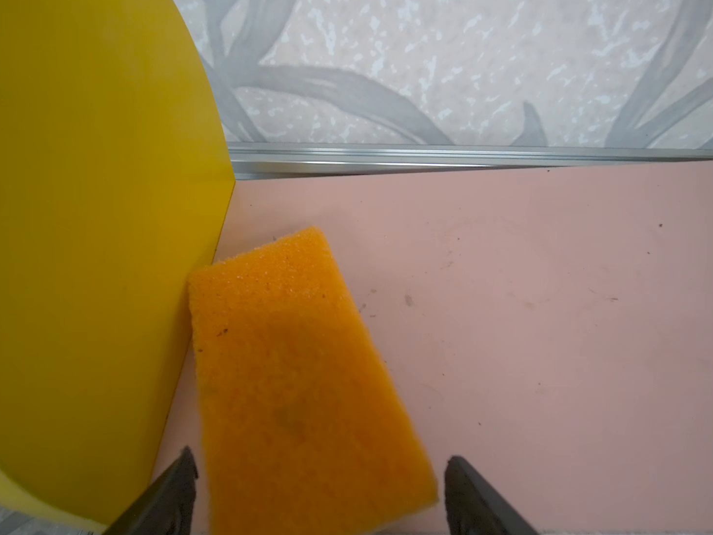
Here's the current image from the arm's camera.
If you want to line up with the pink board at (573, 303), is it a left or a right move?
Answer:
right
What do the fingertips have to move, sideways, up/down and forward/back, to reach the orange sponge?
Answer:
0.1 centimetres to the right; 0.2 centimetres up; 0.2 centimetres forward
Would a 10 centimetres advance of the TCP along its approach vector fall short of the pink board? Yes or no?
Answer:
no
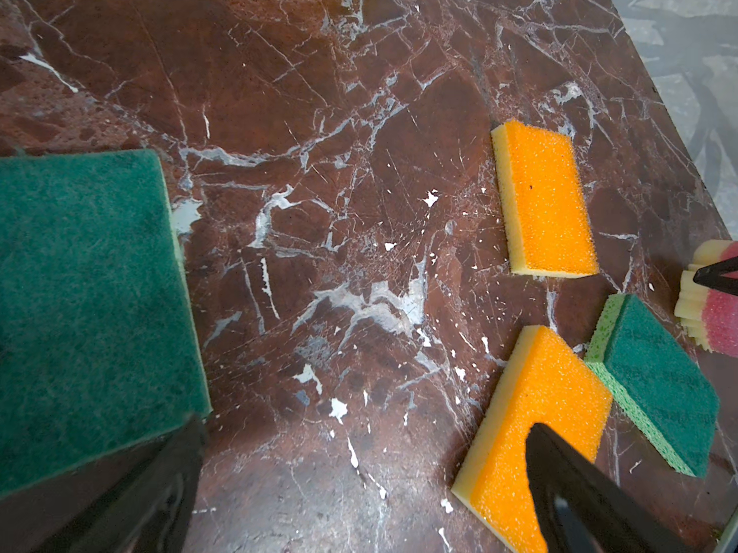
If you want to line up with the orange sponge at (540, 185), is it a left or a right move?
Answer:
right
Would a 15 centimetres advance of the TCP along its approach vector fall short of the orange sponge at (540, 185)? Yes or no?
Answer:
yes
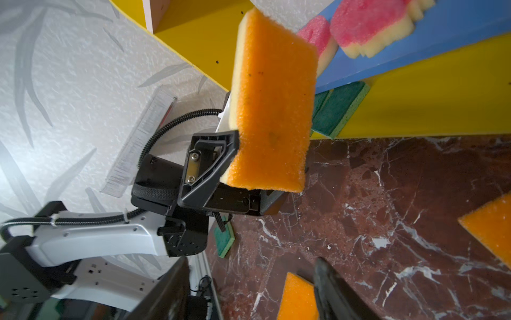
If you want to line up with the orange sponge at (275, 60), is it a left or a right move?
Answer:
right
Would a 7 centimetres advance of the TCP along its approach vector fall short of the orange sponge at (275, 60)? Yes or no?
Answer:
yes
